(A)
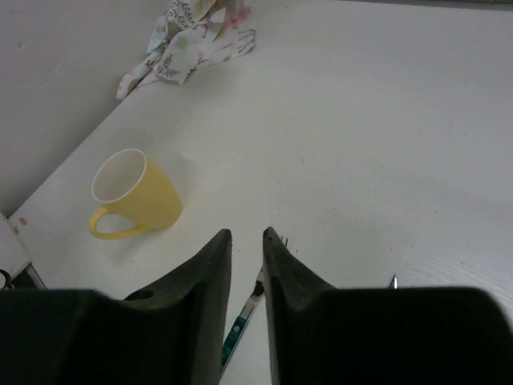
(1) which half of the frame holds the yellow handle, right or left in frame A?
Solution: left
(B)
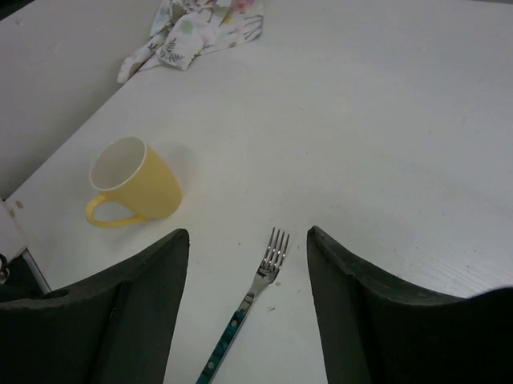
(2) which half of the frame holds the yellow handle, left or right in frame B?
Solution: left
